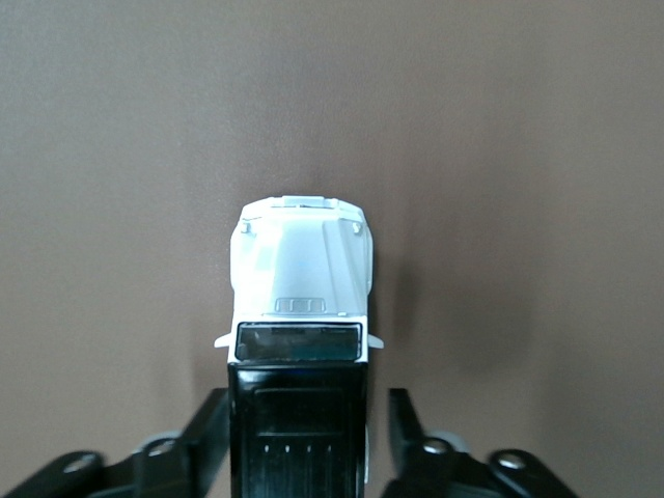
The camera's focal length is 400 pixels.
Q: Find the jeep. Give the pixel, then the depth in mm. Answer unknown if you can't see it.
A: (300,281), 134 millimeters
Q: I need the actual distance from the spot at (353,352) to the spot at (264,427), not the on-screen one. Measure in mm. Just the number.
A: 36
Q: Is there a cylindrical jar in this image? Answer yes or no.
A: No.
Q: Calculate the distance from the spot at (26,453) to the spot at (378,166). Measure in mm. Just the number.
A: 196
